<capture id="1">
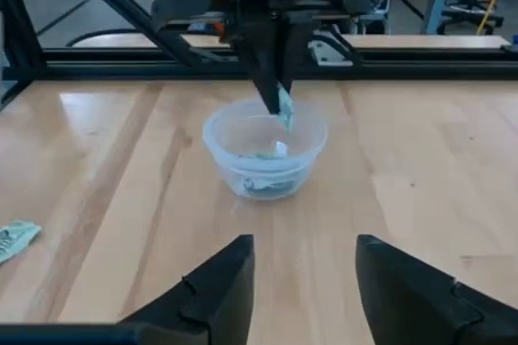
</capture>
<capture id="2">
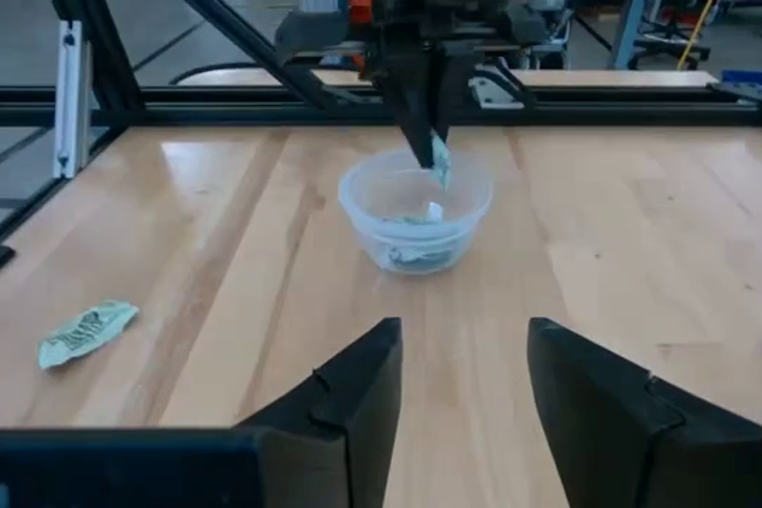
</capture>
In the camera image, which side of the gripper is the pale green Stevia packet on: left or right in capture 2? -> left
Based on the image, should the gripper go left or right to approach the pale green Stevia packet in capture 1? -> left
